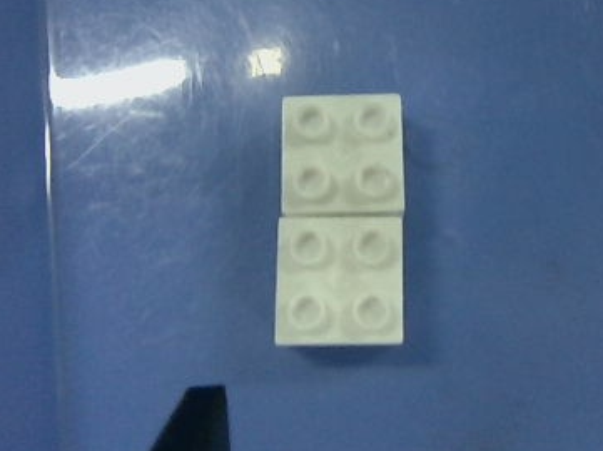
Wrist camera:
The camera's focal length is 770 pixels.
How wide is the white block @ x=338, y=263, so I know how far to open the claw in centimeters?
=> 3.1
